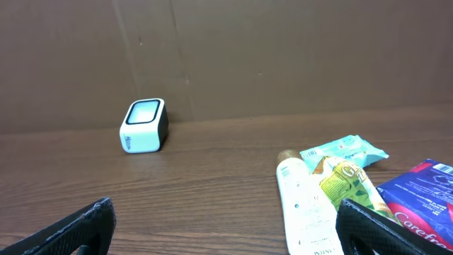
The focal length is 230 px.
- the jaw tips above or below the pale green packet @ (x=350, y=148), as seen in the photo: below
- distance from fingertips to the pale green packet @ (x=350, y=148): 37.2 centimeters
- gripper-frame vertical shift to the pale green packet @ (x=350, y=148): down by 12.8 centimeters
